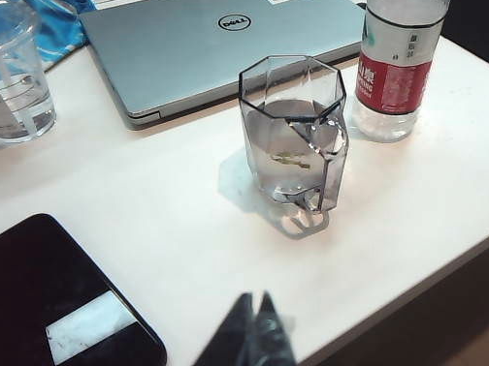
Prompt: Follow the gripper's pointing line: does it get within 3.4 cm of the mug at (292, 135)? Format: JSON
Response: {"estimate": false}

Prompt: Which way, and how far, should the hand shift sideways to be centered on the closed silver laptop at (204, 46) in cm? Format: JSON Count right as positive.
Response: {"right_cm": -10.2}

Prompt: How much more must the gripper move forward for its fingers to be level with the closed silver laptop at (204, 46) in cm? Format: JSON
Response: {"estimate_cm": 42.1}

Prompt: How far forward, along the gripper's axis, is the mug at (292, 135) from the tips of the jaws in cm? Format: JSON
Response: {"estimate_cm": 19.5}

